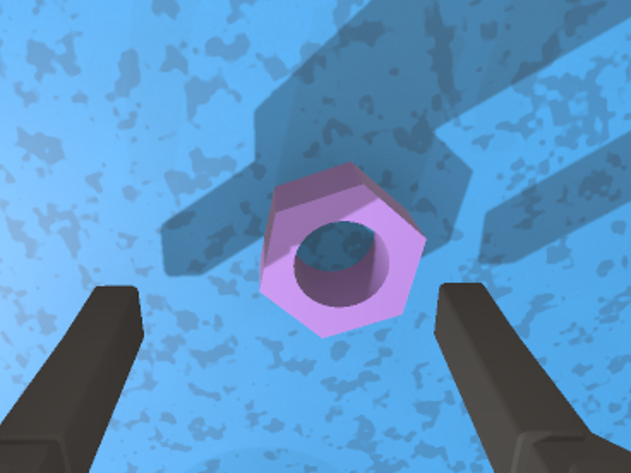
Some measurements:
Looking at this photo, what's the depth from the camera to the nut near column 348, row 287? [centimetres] 12.6
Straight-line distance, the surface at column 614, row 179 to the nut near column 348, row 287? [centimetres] 6.8
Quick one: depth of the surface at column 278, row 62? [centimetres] 11.3
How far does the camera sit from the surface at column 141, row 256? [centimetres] 12.8
